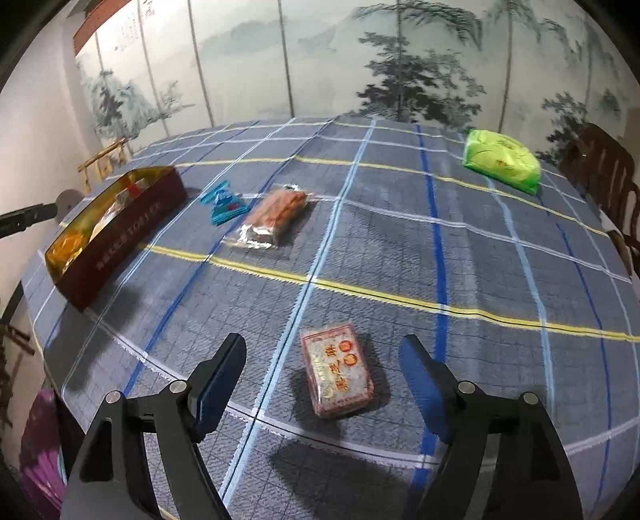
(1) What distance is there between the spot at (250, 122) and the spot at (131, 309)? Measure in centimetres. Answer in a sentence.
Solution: The 3D distance between the spot at (250, 122) and the spot at (131, 309) comes to 59.6 cm.
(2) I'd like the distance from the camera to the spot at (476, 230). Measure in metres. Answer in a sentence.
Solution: The spot at (476, 230) appears at a camera distance of 0.221 m.
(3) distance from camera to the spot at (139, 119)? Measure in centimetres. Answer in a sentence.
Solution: Along the camera's viewing axis, the spot at (139, 119) is 116.2 cm out.
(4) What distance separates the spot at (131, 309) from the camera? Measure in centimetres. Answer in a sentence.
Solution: The spot at (131, 309) lies at roughly 18.5 cm from the camera.
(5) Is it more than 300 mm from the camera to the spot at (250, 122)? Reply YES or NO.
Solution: YES
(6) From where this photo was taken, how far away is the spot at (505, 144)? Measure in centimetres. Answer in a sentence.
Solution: The spot at (505, 144) has a depth from the camera of 27.2 cm.
